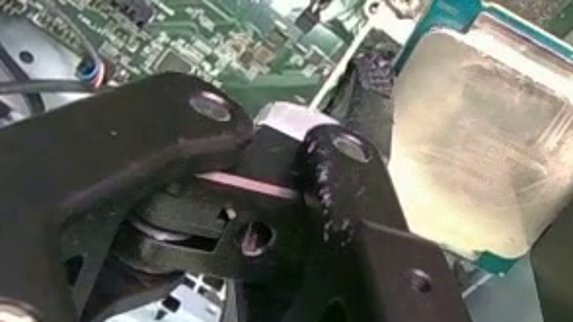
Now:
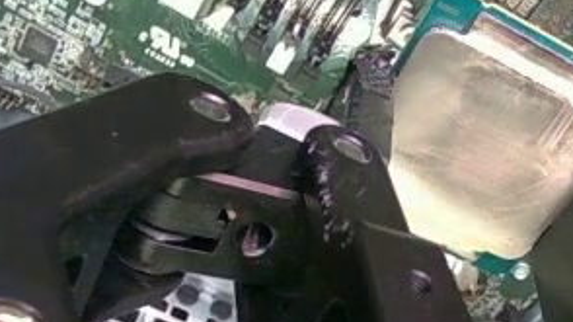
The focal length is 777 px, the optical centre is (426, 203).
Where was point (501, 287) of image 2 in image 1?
hidden
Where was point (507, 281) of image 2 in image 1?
hidden
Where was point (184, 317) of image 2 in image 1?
hidden
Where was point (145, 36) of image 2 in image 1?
out of view
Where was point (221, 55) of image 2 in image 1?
out of view
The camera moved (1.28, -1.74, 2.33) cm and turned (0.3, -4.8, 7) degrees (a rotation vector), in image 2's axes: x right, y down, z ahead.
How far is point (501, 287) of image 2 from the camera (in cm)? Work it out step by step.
In image 1: hidden, so can't triangulate
Estimated depth: about 33.5 cm
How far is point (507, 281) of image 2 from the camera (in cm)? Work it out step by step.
In image 1: hidden, so can't triangulate
Estimated depth: about 33.3 cm
